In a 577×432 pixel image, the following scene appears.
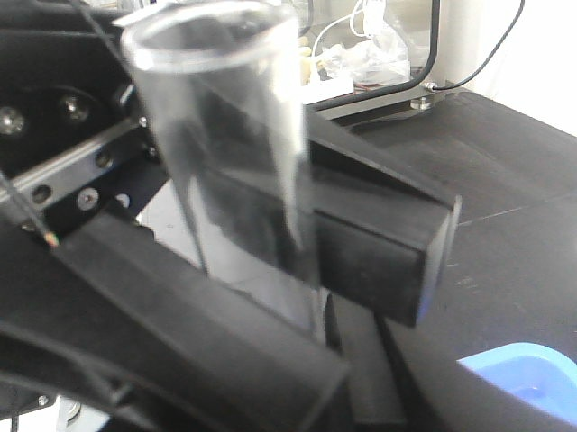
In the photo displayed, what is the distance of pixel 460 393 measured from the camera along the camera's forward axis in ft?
0.233

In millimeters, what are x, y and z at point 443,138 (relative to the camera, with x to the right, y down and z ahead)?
(296, -128, 863)

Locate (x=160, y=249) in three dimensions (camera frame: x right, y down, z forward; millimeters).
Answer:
(-22, 8, 78)

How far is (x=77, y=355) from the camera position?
63 millimetres

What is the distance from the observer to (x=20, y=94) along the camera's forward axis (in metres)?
0.103

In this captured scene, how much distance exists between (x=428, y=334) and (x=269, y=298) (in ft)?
1.346

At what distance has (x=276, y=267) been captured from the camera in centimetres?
9.0

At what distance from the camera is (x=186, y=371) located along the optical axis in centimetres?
5.9

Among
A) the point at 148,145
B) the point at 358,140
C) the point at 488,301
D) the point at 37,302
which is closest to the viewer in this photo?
the point at 37,302

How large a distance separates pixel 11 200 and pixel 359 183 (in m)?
0.076

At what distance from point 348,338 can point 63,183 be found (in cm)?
7.7

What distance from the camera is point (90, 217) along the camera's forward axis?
0.120 meters

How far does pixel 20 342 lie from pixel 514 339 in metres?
0.476

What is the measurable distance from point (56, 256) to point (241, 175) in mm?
34

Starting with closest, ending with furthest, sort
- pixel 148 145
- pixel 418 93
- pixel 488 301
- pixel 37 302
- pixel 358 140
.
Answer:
pixel 37 302
pixel 358 140
pixel 148 145
pixel 488 301
pixel 418 93

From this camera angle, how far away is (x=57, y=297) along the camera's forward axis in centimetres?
7.0

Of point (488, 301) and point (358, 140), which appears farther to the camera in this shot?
point (488, 301)

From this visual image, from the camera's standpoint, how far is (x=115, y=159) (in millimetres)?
125

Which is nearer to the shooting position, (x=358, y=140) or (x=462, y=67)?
(x=358, y=140)

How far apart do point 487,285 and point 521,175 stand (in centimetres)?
28.7

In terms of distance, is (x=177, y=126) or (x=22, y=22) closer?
(x=177, y=126)

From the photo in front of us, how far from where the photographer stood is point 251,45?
0.237ft

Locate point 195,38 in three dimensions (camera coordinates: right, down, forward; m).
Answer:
(-0.016, -0.028, 0.076)
